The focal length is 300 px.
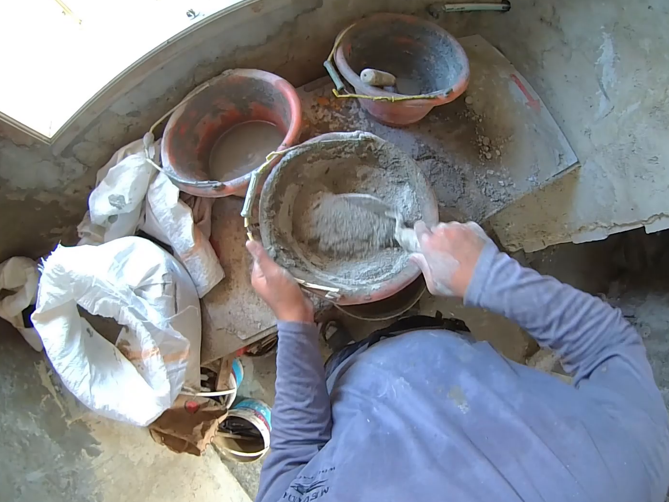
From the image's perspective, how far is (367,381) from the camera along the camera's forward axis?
42.2 cm

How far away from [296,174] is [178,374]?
0.415m

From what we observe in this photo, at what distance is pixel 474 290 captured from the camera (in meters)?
0.320

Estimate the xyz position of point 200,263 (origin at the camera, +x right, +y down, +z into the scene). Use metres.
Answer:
(-0.287, 0.025, 0.589)

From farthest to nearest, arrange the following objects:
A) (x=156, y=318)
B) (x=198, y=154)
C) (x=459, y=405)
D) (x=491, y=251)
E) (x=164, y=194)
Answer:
(x=198, y=154), (x=164, y=194), (x=156, y=318), (x=491, y=251), (x=459, y=405)

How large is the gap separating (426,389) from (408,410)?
3.8 cm

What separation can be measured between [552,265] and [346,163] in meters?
1.632

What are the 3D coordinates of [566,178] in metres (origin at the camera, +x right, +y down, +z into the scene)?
(0.775, -0.250, 0.741)

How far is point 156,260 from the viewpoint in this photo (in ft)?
1.514

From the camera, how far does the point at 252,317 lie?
0.643 metres

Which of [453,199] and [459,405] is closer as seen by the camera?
[459,405]

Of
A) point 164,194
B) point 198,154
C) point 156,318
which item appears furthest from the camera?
point 198,154

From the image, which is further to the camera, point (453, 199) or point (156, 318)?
point (453, 199)

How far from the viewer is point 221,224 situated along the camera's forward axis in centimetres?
67.5

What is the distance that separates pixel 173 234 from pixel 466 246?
562 mm

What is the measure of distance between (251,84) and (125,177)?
1.089 feet

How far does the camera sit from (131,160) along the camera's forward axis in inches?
19.65

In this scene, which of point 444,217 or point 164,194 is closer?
point 164,194

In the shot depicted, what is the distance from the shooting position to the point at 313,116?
69.6 centimetres

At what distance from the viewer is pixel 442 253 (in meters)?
0.346

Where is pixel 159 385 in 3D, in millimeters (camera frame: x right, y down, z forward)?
(-275, 209, 371)

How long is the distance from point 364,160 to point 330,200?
0.097 meters

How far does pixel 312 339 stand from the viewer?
442mm
